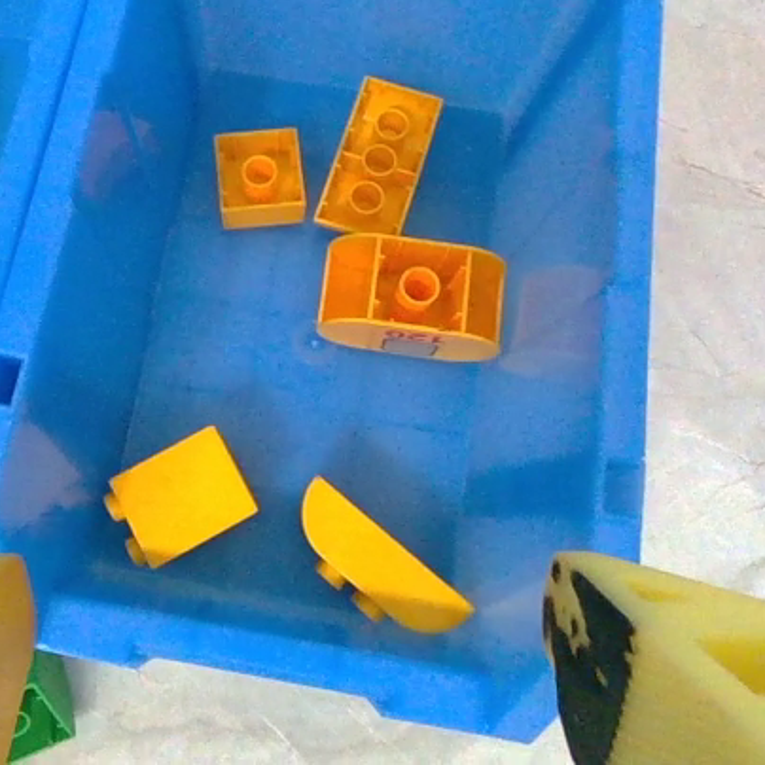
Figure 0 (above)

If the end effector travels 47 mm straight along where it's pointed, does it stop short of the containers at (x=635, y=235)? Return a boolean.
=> true
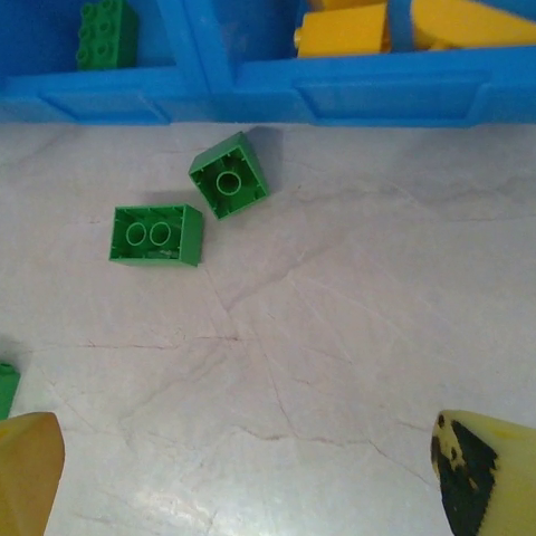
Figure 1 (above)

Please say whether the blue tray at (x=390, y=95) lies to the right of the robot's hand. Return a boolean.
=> true
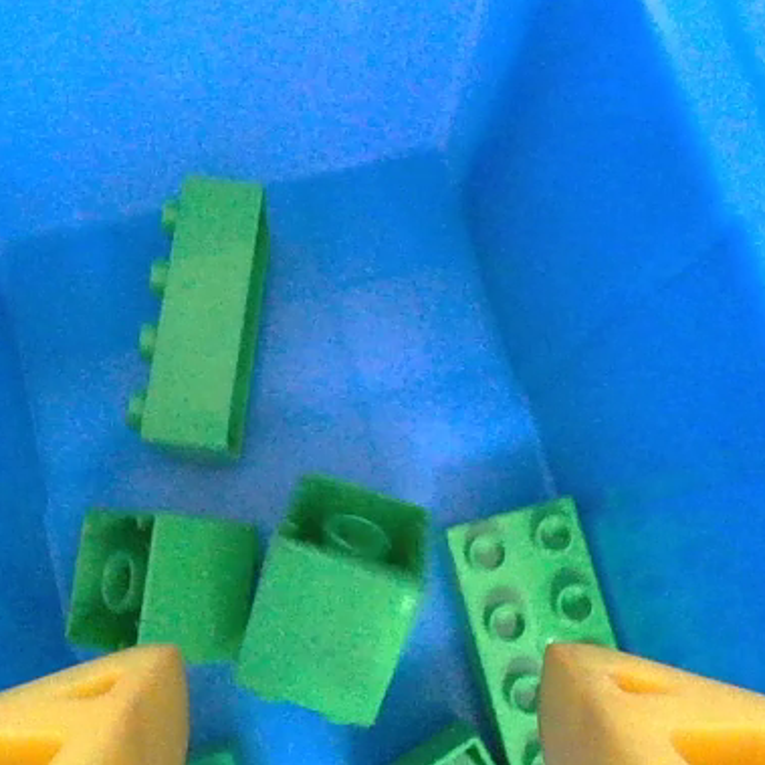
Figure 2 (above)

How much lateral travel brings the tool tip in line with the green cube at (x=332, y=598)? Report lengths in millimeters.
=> left: 5 mm
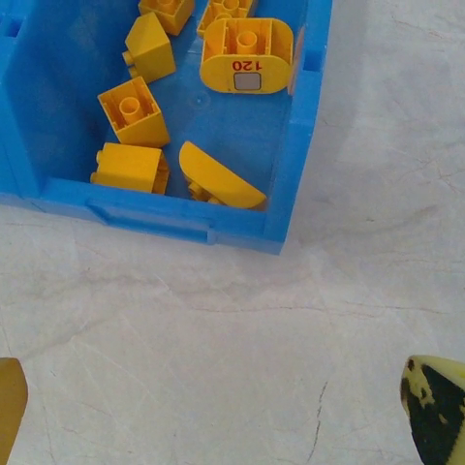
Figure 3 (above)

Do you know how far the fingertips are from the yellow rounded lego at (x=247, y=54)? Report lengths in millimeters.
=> approximately 215 mm
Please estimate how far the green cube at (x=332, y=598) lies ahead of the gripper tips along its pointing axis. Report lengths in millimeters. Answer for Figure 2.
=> approximately 54 mm
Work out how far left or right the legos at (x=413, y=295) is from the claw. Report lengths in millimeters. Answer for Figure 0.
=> right: 45 mm
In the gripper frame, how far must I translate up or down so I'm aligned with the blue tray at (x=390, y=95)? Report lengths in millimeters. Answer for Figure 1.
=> up: 58 mm
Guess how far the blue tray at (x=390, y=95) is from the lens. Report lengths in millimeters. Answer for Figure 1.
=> approximately 177 mm
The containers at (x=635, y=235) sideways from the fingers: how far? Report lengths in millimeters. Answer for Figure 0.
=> right: 86 mm
